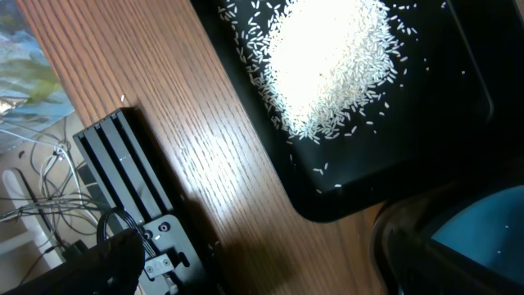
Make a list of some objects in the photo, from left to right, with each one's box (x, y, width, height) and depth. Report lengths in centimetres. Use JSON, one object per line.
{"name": "black tray", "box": [192, 0, 322, 222], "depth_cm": 21.8}
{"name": "white rice pile", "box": [255, 0, 143, 140], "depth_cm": 22.0}

